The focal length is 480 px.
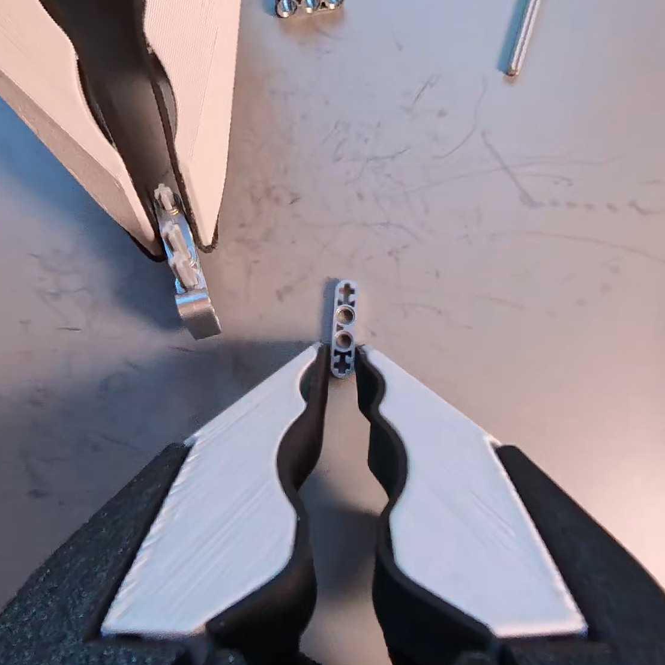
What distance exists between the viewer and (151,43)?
0.123 metres

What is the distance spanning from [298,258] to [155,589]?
4.58 inches

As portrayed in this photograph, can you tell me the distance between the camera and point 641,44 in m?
0.183

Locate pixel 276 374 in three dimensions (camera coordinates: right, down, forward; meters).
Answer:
(-0.013, 0.012, 0.119)

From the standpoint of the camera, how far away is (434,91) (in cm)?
17.9

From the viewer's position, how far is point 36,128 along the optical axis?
12.7 cm

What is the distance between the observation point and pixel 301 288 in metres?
0.161

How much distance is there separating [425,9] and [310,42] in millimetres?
42

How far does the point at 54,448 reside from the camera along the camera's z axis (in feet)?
0.486

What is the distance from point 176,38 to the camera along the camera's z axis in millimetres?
124

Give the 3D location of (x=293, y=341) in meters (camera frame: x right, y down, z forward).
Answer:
(-0.012, 0.005, 0.157)

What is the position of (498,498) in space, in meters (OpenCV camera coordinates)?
(0.029, 0.030, 0.080)

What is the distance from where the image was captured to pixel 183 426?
15.0 centimetres

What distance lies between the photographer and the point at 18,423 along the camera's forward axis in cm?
15.0
